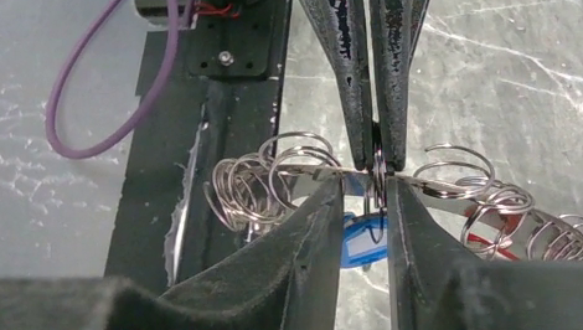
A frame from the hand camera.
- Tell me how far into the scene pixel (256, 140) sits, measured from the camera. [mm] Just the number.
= 460
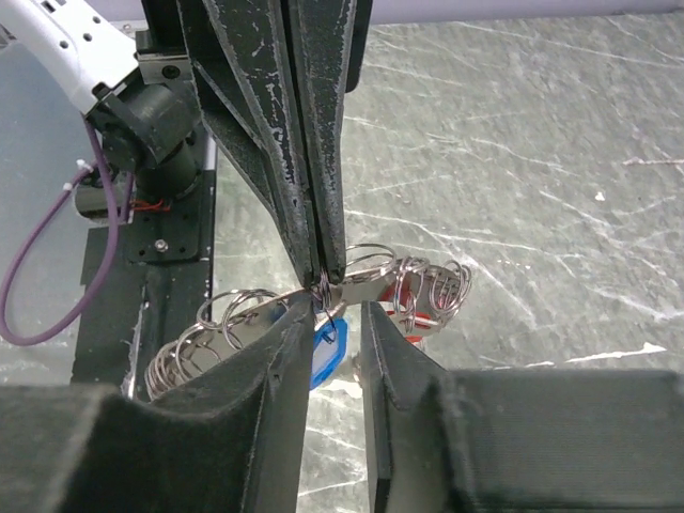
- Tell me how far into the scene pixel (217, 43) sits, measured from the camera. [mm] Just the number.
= 145
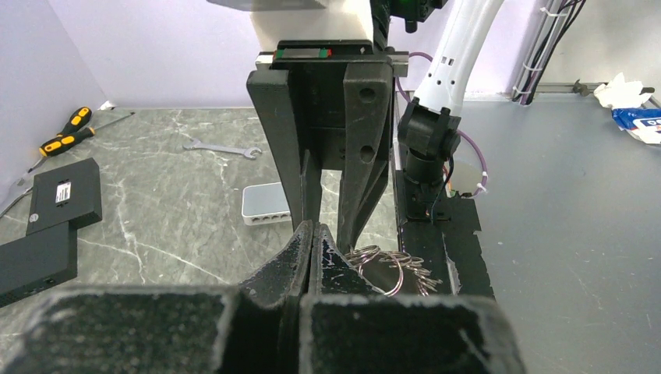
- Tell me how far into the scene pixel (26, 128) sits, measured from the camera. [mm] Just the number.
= 657
